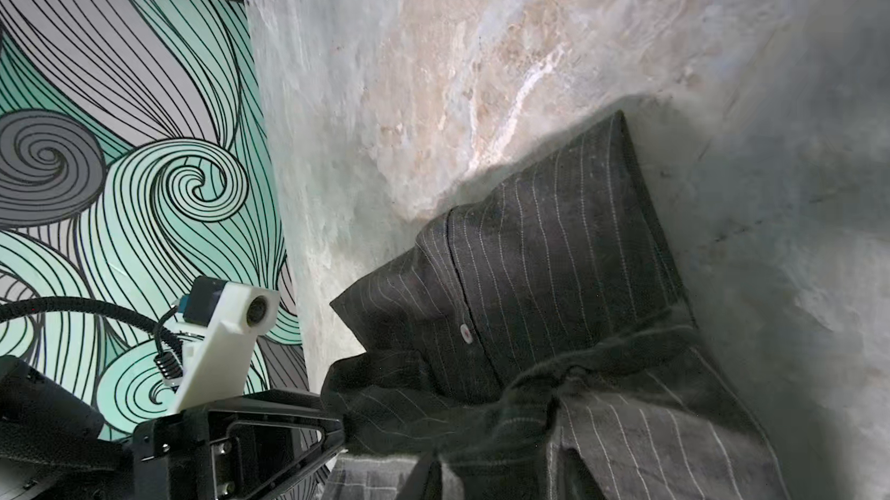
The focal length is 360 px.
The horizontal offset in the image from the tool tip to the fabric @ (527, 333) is 2 centimetres right.
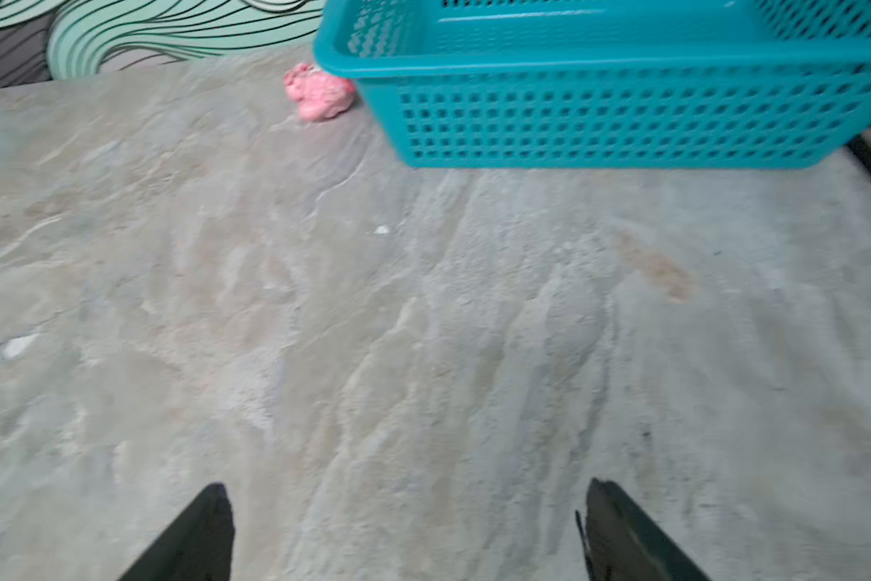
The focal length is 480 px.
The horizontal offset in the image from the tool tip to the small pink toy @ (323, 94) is 6 centimetres left.
